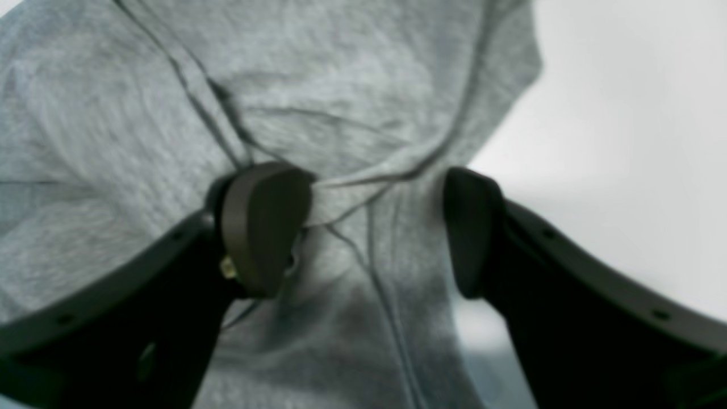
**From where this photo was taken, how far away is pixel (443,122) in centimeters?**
10.6

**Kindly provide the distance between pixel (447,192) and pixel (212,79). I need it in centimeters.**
9.6

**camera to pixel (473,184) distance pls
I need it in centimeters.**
8.9

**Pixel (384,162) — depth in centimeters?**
11.0

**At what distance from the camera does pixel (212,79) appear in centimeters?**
11.5

